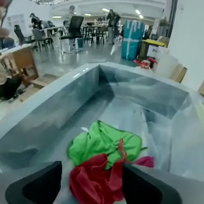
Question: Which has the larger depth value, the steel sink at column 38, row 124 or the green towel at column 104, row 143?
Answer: the green towel

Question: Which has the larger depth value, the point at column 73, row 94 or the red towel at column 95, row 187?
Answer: the point at column 73, row 94

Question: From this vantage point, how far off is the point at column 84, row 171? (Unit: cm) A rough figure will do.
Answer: around 17 cm

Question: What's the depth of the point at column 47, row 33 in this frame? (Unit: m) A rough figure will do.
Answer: around 2.64 m

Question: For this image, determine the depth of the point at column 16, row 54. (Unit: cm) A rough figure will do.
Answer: around 120 cm

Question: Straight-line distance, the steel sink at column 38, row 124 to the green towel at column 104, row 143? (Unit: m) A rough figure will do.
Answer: around 0.17 m

